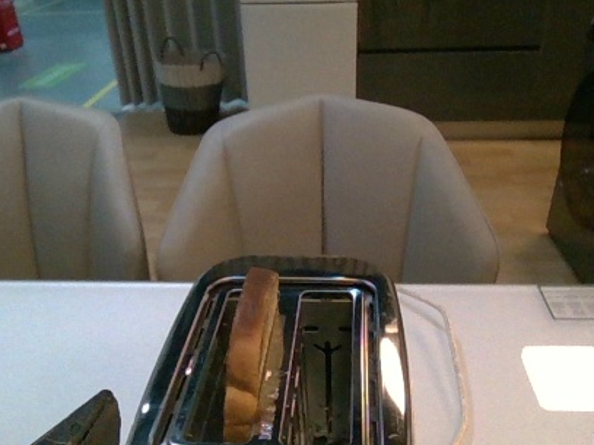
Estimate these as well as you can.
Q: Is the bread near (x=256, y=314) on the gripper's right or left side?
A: Confirmed: left.
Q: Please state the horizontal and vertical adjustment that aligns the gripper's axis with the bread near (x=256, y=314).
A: It's 0.04 metres to the left and 0.12 metres down in the gripper's frame.
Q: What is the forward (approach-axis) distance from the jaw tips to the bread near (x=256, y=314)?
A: It's 0.21 metres.
